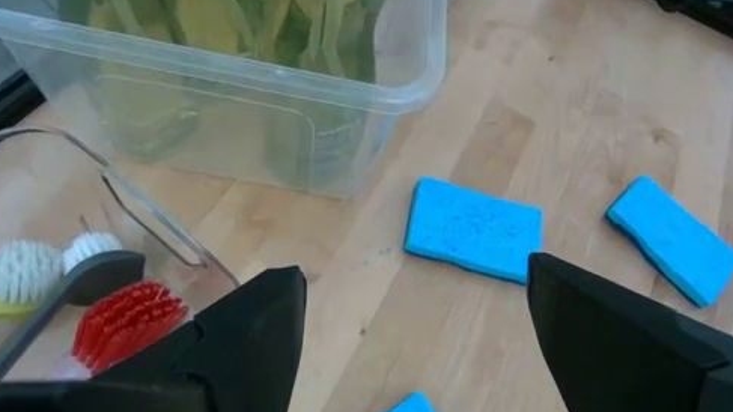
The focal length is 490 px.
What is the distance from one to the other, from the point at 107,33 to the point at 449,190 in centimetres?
25.6

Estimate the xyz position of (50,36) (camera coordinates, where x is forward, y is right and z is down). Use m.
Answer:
(0.223, -0.148, -0.079)

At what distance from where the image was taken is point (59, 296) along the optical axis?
27.4 cm

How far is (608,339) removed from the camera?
7.6 centimetres

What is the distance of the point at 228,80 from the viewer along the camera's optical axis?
0.785 feet

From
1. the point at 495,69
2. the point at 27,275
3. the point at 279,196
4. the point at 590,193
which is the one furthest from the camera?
the point at 495,69

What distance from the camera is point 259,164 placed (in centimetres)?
35.0

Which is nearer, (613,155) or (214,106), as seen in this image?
(214,106)

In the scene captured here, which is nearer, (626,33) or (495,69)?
(495,69)

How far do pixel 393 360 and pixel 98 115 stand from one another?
25.3 centimetres

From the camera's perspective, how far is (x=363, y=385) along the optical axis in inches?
12.67

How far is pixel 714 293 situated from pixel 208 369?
44.2 centimetres

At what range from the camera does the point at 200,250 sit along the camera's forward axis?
345 mm

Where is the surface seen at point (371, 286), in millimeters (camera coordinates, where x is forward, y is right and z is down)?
(355, 3, 58)

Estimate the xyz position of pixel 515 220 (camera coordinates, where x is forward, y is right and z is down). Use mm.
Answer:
(386, 118, 11)

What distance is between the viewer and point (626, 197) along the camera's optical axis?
417 mm

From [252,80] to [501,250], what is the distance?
0.23 m

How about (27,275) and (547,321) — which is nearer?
(547,321)

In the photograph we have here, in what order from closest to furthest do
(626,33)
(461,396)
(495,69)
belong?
1. (461,396)
2. (495,69)
3. (626,33)

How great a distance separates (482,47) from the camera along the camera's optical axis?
0.49m

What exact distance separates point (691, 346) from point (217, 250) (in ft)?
1.05

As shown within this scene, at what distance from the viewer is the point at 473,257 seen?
36.5 cm

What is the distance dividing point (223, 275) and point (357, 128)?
14.1cm
